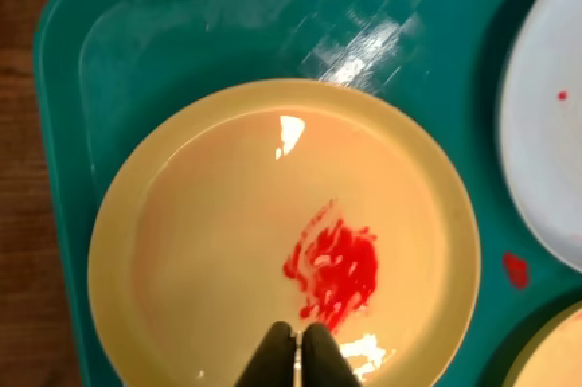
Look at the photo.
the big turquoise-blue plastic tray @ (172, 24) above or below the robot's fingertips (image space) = above
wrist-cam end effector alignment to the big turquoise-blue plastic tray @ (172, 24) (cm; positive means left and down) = 5.9, -5.2
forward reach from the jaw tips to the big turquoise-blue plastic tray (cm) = 14.8
